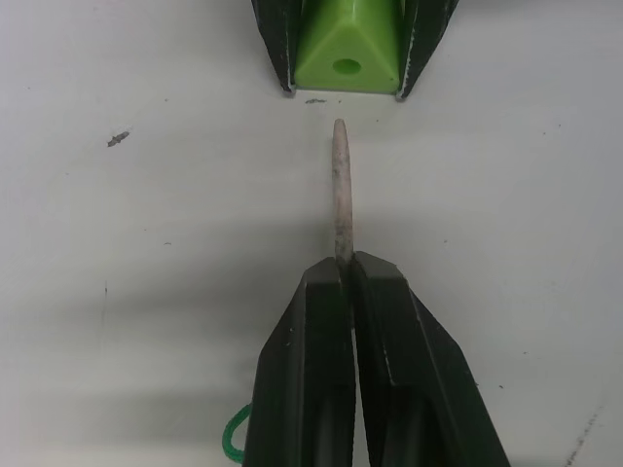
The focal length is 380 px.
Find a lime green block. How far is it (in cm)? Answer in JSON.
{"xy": [348, 36], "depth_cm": 9.1}
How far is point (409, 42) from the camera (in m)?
0.095
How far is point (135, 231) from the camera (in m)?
0.108
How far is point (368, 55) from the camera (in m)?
0.095
